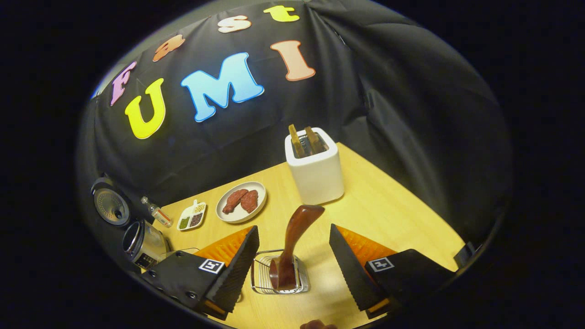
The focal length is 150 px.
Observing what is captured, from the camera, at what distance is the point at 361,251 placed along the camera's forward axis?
0.084 metres

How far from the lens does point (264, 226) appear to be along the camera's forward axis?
1.187 ft

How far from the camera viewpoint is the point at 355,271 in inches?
2.55

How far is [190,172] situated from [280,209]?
55.8cm

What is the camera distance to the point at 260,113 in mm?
630

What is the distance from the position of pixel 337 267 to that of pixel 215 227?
39.3cm

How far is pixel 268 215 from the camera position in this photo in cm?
39.8

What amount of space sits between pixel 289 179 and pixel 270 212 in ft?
0.543

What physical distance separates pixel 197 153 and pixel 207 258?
2.283 ft

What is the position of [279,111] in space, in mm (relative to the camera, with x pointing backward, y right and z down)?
(-653, -70, -310)

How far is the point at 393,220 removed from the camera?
0.256m

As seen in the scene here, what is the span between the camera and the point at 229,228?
1.261ft

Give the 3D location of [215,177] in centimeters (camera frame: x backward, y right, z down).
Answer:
(-68.5, -40.5, 5.9)

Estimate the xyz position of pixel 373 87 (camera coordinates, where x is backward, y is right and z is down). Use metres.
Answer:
(-0.564, 0.416, -0.475)

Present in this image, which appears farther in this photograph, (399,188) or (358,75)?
(358,75)

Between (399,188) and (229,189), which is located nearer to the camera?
(399,188)

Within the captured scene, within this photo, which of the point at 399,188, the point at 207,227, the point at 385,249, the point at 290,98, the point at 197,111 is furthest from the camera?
the point at 290,98

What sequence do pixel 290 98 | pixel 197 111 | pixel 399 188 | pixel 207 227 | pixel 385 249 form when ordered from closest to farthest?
pixel 385 249
pixel 399 188
pixel 207 227
pixel 197 111
pixel 290 98

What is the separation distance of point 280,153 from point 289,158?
41.8 centimetres

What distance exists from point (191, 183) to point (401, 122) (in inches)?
44.44

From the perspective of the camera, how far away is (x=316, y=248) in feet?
0.865

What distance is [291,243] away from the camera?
14.8 centimetres
